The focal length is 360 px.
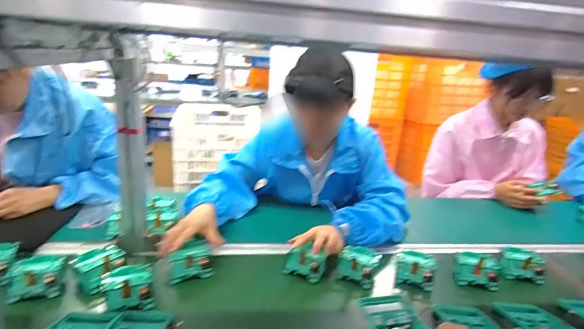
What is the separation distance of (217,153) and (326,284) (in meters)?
1.09

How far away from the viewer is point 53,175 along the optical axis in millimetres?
945

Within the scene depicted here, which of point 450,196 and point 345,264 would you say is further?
point 450,196

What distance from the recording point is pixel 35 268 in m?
0.60

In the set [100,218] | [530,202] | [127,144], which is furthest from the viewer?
[530,202]

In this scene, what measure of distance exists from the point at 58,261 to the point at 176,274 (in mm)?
207

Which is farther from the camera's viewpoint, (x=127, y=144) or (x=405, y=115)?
(x=405, y=115)

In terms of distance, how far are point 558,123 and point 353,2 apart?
2495 mm

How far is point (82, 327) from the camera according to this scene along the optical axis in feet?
1.74

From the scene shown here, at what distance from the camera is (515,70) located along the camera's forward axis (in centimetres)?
101.6

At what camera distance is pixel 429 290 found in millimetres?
689

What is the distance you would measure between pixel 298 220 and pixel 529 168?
0.92 m

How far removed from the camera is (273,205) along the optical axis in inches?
39.31

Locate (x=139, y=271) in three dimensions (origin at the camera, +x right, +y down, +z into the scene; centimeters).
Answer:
(-26.8, 18.8, 63.2)

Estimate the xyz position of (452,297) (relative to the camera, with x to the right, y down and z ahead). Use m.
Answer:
(0.316, 0.263, 0.709)

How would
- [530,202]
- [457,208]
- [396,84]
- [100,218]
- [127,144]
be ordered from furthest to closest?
[396,84] → [457,208] → [530,202] → [100,218] → [127,144]

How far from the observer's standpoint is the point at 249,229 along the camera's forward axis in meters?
0.93

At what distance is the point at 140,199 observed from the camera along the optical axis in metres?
0.72

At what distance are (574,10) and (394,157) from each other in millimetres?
1888

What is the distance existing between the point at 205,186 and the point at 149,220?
142 mm

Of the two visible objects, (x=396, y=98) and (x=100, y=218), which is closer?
(x=100, y=218)

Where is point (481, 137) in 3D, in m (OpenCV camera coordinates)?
(0.654, -0.094, 1.234)

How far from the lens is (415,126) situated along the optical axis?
2154mm
